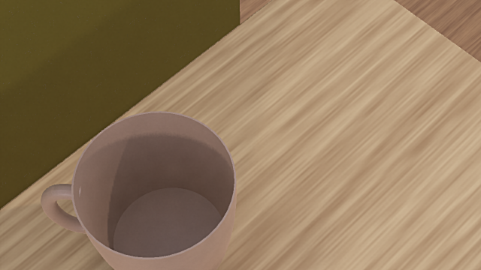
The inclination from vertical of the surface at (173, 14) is 0 deg.
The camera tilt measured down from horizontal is 60 deg.
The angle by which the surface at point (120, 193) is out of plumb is 9 deg.
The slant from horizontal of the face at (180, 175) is 81 deg.
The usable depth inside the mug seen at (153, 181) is 9.3 centimeters.
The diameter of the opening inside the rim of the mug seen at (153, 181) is 9.7 centimeters.
